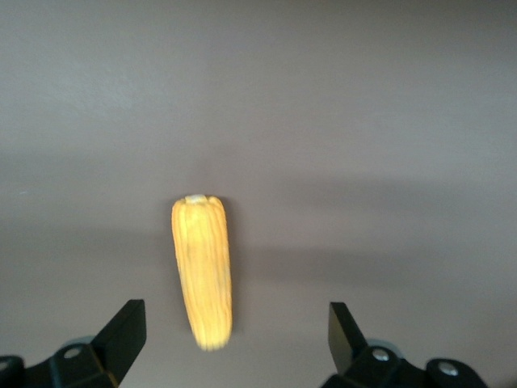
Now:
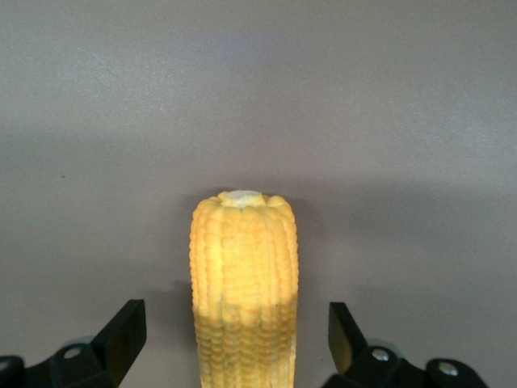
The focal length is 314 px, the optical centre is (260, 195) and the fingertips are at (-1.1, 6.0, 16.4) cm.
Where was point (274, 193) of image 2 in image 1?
[212, 194]
